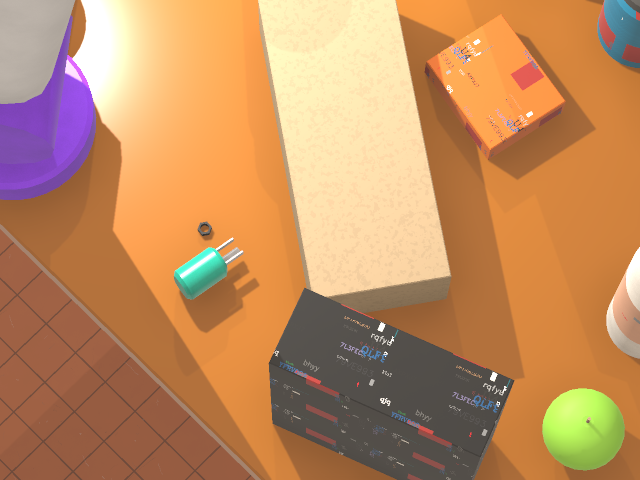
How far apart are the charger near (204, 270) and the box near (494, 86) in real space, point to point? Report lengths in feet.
0.9
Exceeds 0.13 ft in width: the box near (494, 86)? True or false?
true
